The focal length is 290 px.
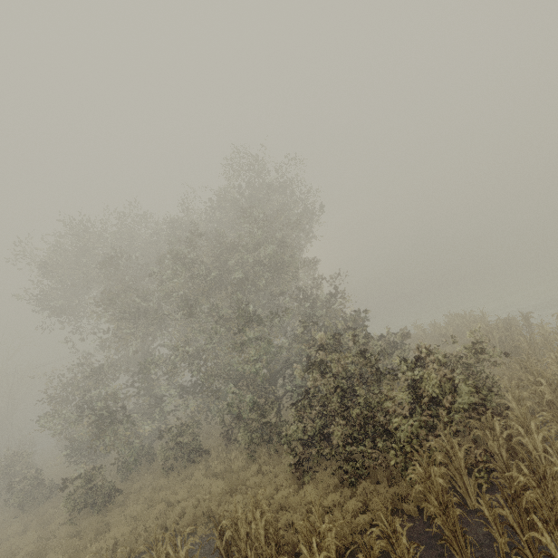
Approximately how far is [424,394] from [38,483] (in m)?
22.8

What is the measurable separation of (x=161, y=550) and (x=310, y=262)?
1439cm

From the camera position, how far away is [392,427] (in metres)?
8.50

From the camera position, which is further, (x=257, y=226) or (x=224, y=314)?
(x=257, y=226)

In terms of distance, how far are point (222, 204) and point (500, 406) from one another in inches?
669

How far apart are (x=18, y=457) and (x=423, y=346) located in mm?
28688

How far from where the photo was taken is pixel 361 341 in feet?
40.9

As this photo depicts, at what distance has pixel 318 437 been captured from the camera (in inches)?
414

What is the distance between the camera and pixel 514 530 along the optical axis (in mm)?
5480

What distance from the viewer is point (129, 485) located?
14.7 metres

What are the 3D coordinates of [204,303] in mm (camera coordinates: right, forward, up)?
(-3710, 14294, -1165)

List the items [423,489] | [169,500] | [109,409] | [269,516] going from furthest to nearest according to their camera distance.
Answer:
[109,409] > [169,500] > [269,516] > [423,489]

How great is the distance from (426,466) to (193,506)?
9591mm

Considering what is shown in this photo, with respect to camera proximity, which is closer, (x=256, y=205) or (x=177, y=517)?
(x=177, y=517)

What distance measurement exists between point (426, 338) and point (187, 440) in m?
18.5

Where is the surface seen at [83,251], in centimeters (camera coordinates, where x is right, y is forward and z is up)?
(-1261, 1858, 181)

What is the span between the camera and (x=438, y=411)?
8291 millimetres

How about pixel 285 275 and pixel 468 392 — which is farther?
pixel 285 275

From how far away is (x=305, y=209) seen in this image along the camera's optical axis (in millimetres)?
19369

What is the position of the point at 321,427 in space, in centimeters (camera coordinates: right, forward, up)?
(150, 1049, -532)

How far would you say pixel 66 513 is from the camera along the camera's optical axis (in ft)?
42.5

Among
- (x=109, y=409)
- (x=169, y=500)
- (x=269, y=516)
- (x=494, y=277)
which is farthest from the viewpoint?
(x=494, y=277)

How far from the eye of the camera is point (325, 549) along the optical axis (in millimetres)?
5885
